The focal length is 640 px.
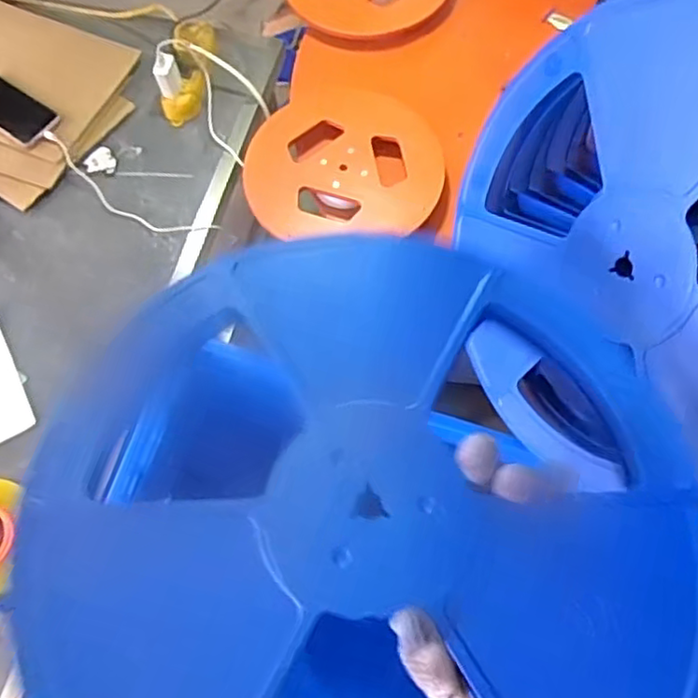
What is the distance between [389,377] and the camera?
1.123 feet

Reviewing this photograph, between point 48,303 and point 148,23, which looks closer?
point 48,303

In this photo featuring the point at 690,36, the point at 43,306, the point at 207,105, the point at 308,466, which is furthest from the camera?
the point at 207,105

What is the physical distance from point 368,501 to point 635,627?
0.441 ft

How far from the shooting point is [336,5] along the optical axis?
1.005 metres

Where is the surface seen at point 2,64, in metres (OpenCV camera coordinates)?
(-0.553, -0.455, 1.051)

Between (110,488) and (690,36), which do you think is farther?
(690,36)

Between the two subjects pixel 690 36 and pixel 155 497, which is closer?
pixel 155 497

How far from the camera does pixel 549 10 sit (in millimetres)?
1019

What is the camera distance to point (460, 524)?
0.306 meters

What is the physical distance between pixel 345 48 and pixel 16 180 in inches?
21.30

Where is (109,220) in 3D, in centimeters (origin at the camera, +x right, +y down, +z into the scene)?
(-35.4, -19.0, 97.0)

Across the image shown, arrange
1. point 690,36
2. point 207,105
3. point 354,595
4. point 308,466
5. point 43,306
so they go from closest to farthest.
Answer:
1. point 354,595
2. point 308,466
3. point 690,36
4. point 43,306
5. point 207,105

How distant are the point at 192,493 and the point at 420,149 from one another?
0.712m

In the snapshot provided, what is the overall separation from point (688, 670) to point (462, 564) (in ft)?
0.355

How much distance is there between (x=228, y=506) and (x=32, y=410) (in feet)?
2.186

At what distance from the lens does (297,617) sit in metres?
0.284

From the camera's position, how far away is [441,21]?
1012 mm

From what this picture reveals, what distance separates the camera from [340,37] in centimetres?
99.5

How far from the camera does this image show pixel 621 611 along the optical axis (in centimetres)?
29.3

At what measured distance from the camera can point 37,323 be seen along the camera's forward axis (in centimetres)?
92.0

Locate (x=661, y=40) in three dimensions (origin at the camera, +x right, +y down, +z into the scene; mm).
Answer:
(185, -182, 374)

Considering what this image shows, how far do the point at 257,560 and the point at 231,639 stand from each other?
3.4 centimetres
